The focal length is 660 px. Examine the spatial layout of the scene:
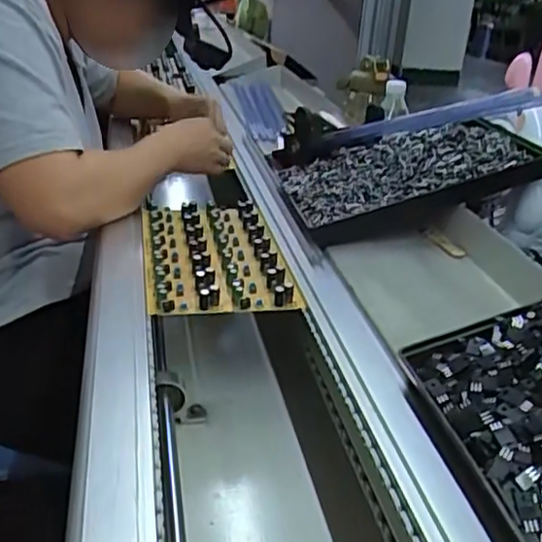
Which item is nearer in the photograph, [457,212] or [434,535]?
[434,535]

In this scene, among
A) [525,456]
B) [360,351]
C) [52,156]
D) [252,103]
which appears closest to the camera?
[525,456]

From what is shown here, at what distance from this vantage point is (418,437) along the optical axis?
45.8 cm

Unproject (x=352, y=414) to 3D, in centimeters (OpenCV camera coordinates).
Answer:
(6.0, 10.6, 48.8)

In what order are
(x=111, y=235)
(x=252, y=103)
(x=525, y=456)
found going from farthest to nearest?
(x=252, y=103), (x=111, y=235), (x=525, y=456)

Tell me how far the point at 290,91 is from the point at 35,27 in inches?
30.36

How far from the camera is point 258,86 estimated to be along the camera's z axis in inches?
55.36

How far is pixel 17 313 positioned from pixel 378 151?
0.483 m

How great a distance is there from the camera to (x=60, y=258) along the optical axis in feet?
2.718

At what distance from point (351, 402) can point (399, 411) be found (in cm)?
3.8

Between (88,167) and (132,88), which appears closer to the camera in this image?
(88,167)

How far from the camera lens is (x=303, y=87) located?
58.54 inches

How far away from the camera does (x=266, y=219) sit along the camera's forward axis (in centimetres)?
76.9

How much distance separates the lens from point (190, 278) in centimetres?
65.9

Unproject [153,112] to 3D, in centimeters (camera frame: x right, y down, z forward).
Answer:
(-20.0, -27.1, 112.8)

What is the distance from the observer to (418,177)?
0.761 meters

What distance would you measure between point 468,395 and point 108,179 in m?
0.437

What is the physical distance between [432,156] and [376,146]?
80 millimetres

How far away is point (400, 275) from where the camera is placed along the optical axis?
2.309 feet

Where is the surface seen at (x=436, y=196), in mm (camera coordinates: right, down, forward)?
(178, -80, 710)

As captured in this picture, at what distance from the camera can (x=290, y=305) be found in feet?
2.017

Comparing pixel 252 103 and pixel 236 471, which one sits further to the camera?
pixel 252 103

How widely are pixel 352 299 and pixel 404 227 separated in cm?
15.7
